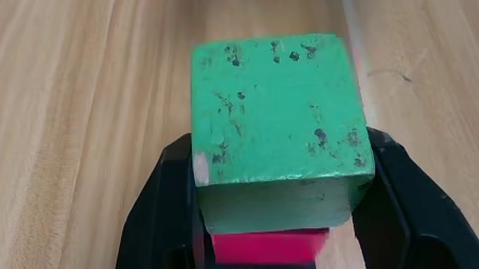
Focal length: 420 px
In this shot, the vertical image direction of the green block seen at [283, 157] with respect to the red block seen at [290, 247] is up.
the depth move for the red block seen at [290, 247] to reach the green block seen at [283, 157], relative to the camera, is closer
